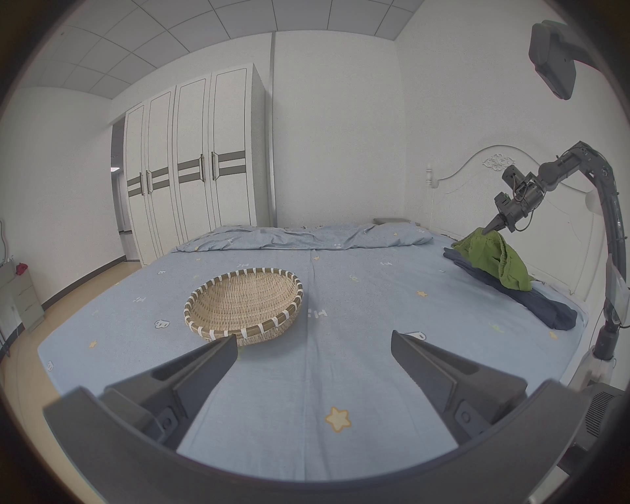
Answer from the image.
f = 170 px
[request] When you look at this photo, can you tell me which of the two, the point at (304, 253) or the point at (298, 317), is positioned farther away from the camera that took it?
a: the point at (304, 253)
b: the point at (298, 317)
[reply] a
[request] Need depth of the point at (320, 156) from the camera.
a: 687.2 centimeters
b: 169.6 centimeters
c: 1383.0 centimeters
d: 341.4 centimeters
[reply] b
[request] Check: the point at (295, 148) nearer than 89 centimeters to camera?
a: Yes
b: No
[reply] b
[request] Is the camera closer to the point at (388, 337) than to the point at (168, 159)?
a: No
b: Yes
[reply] b
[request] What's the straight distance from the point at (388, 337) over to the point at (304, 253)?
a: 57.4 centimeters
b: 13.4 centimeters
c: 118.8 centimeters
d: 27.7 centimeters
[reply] a
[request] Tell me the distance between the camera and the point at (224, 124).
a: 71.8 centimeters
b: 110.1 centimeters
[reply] b
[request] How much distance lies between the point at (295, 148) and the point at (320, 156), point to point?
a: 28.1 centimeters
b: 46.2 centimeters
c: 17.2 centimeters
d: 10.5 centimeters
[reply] a
